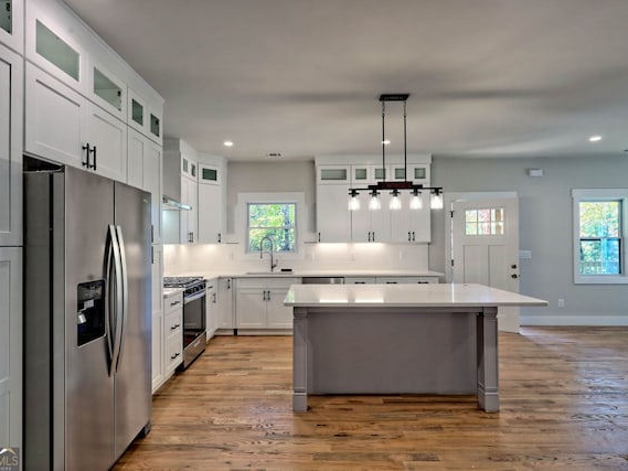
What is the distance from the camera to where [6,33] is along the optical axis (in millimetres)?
1662

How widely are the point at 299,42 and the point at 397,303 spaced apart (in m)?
1.89

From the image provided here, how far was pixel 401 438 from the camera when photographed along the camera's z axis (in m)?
2.64

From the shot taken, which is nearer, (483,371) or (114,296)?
(114,296)

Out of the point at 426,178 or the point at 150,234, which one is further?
the point at 426,178

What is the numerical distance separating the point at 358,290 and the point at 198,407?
64.8 inches

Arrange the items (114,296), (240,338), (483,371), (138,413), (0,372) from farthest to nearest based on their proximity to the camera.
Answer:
(240,338)
(483,371)
(138,413)
(114,296)
(0,372)

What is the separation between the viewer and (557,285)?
6.07 metres

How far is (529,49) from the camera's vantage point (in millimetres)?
2635

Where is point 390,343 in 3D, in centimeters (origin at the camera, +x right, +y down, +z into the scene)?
(64, 91, 335)

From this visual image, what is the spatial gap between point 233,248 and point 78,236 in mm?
4198

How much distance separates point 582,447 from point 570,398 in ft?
2.80

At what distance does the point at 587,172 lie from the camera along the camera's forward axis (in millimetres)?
6117

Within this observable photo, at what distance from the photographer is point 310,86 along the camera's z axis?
320 cm

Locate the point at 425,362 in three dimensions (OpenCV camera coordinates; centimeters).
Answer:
(93, 107, 336)

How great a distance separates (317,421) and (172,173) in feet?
10.8

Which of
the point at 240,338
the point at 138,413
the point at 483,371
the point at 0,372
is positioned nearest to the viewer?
the point at 0,372

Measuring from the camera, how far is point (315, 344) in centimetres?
335

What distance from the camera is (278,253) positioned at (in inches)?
237

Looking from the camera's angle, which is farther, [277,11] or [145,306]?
[145,306]

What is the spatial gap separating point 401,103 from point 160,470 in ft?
11.0

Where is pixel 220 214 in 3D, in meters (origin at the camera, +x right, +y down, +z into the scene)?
(-1.36, -0.30, 5.71)

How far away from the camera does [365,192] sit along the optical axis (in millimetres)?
5822
